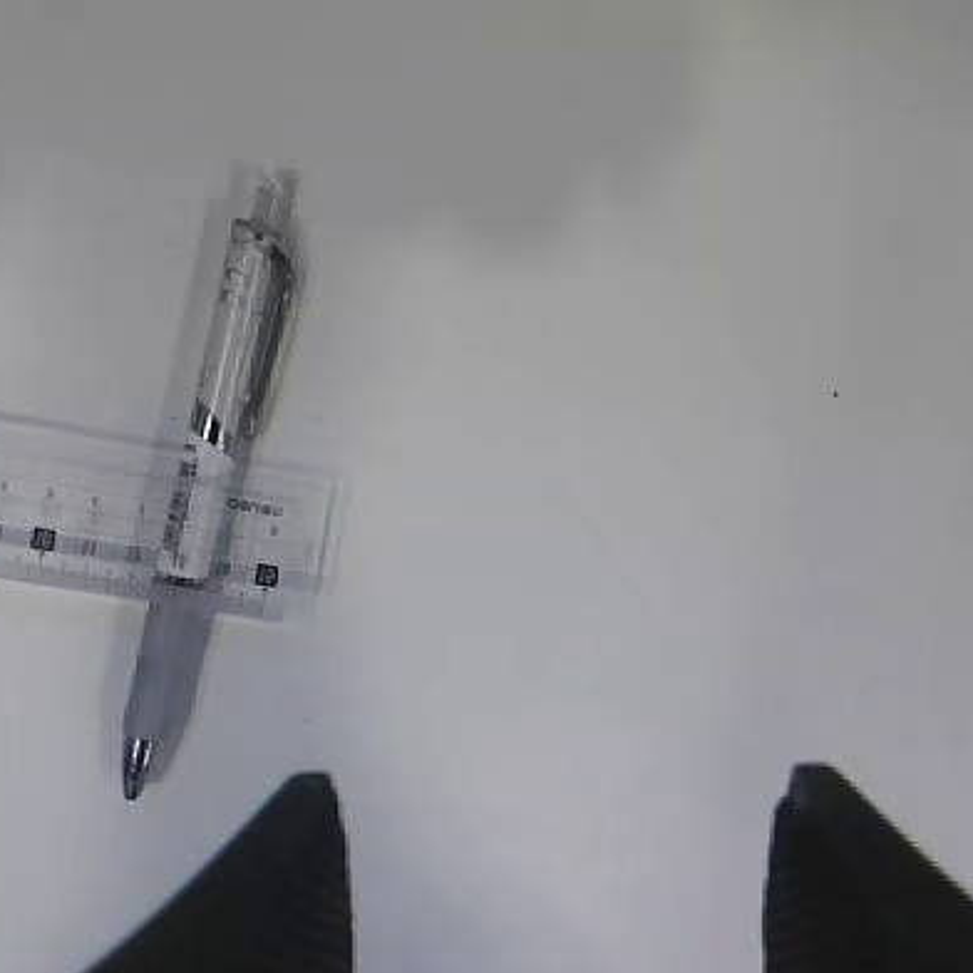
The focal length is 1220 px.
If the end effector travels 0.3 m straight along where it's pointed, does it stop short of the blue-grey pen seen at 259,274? no
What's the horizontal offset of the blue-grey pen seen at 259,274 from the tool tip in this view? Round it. 6 cm to the left
